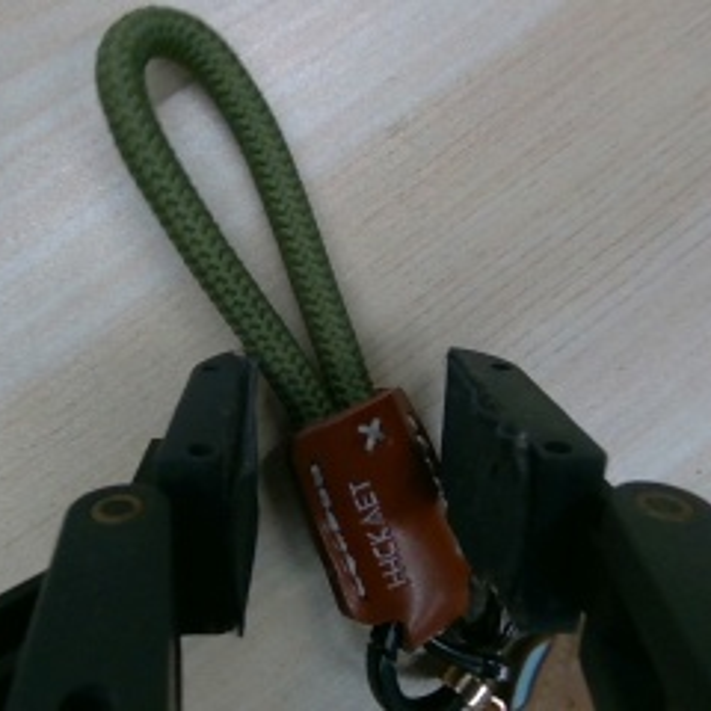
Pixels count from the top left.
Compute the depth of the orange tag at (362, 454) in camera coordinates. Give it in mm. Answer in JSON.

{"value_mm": 97}

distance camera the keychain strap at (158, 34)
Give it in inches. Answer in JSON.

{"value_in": 3.9}

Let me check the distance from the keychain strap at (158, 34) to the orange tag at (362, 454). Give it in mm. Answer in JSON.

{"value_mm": 72}

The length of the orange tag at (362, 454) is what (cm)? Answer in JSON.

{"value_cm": 3.6}

